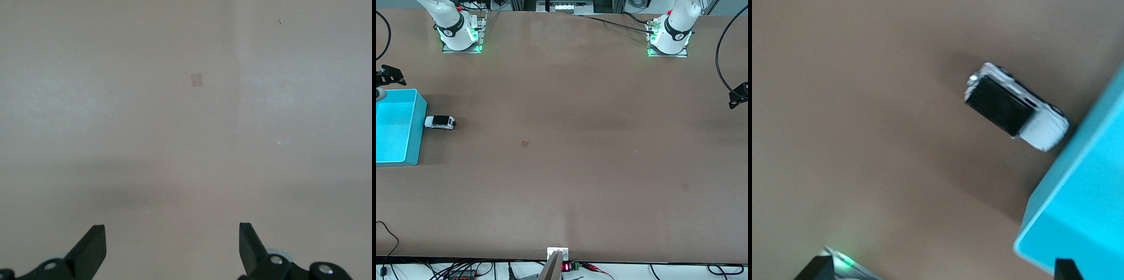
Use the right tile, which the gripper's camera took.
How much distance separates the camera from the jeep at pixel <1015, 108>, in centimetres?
41 cm
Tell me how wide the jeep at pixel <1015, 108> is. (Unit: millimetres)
52 mm
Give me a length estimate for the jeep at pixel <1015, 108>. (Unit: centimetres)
12 cm
